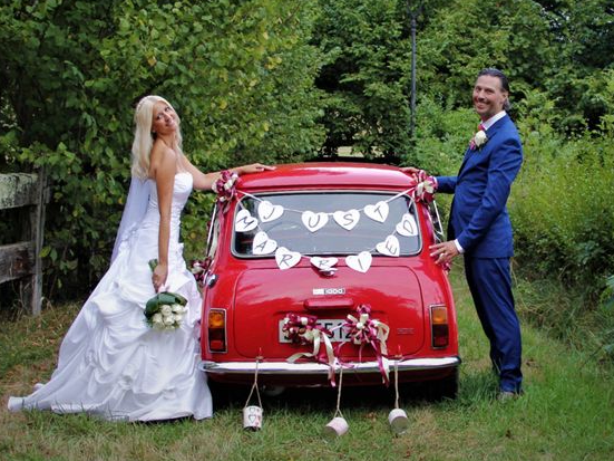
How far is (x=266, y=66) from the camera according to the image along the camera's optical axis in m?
11.3

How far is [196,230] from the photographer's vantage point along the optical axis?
9999mm

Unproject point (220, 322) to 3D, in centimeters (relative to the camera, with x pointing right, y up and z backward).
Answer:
(-56, -59, -594)

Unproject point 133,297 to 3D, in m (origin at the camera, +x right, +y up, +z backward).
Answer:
(-1.19, -0.46, -6.29)

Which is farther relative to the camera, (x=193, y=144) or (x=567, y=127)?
(x=567, y=127)

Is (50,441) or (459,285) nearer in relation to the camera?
(50,441)

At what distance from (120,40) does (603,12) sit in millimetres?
19143

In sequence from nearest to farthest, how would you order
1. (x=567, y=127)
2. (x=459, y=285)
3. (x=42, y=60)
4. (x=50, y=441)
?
(x=50, y=441) < (x=42, y=60) < (x=459, y=285) < (x=567, y=127)

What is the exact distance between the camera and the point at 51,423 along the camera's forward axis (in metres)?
5.97

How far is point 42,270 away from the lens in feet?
31.0

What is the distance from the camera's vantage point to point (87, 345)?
248 inches

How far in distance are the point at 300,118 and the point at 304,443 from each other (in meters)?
11.2

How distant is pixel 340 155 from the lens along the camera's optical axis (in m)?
25.9

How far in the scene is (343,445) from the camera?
5.55 m

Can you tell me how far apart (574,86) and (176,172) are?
57.4ft

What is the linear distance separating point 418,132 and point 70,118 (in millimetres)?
12002

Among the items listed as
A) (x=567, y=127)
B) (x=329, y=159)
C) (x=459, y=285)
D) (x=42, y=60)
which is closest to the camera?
(x=42, y=60)

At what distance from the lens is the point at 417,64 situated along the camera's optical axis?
22211 mm

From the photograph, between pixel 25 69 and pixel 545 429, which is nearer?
pixel 545 429

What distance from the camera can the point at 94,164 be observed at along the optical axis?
874 cm

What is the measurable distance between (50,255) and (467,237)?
461cm

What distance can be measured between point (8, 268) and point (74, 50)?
211 centimetres

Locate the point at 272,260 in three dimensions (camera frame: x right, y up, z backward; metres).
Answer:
(-0.24, -0.21, -6.33)
